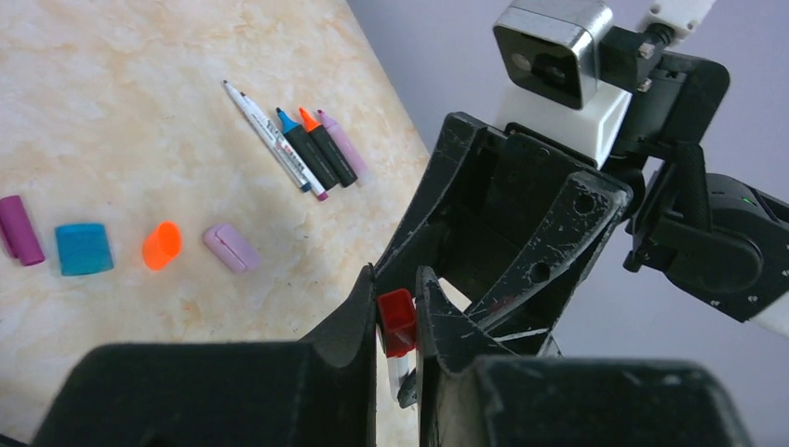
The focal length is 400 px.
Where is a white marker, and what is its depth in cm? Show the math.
Location: (291, 163)
Edges: (231, 85), (320, 200)
Size in the image = √((320 - 231)² + (200 - 85)²) = 145 px
Real size ≈ 14.2 cm
Depth = focal length × real size / size in the image = 400 × 14.2 / 145 = 39.2 cm
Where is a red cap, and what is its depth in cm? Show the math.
Location: (395, 304)
Edges: (393, 292), (403, 355)
Size in the image = √((403 - 393)² + (355 - 292)²) = 64 px
Real size ≈ 2.0 cm
Depth = focal length × real size / size in the image = 400 × 2.0 / 64 = 12.5 cm
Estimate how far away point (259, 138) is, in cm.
39.9
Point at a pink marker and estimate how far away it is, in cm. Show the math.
Location: (335, 130)
Edges: (327, 115), (368, 183)
Size in the image = √((368 - 327)² + (183 - 115)²) = 79 px
Real size ≈ 9.3 cm
Depth = focal length × real size / size in the image = 400 × 9.3 / 79 = 47.1 cm
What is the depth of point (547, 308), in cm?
18.8
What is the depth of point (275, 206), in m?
0.384
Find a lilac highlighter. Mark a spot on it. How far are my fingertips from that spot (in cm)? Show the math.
Where the fingertips would meet: at (401, 275), depth ≈ 14.9 cm
Lilac highlighter: at (222, 239), depth ≈ 31.4 cm
Forward = object depth - fingertip depth = 31.4 - 14.9 = 16.5 cm
Right of the fingertips ≈ -14.0 cm
Down from the fingertips ≈ -0.7 cm
Total distance = √(forward² + right² + down²) = √(16.5² + (-14.0)² + (-0.7)²) = 21.7 cm
